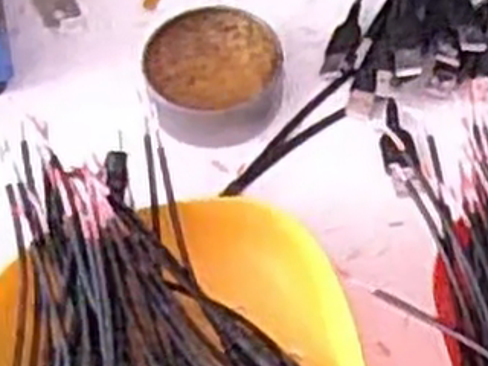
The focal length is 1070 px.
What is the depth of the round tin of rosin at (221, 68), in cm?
50.2
